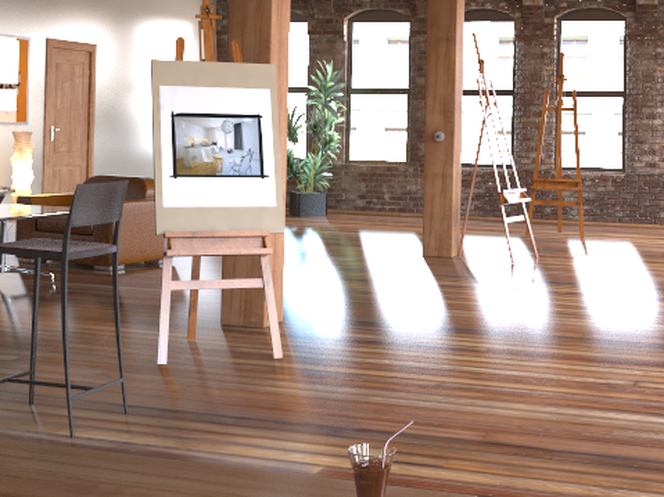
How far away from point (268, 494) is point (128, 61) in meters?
13.4

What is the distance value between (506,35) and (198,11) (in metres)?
4.29

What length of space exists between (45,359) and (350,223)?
9073 mm

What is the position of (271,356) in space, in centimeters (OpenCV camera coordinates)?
(-32, 56, 663)

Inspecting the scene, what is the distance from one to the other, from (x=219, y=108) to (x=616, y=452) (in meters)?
2.93

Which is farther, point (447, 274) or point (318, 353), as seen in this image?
point (447, 274)

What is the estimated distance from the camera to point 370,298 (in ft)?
29.1

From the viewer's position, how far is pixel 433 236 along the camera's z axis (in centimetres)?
1166

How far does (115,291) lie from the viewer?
17.3 feet

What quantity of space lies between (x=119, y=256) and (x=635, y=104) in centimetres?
806

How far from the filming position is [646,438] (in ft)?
16.6

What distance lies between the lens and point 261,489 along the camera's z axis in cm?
239

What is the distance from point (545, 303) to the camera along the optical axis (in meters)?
8.74

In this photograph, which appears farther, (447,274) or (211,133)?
(447,274)

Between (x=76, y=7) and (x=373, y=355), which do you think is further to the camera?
(x=76, y=7)

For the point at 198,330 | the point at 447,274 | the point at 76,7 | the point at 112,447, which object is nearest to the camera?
the point at 112,447

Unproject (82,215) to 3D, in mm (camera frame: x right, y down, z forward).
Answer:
(-989, -136, 4931)

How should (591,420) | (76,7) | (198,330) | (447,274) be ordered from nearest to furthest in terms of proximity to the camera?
(591,420) < (198,330) < (447,274) < (76,7)

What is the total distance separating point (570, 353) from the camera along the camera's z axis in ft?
22.5

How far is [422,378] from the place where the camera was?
6.13m

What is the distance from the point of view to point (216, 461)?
15.1 feet

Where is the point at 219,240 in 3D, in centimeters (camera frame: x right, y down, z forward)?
(-59, -5, 655)

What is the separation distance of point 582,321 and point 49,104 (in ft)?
25.4
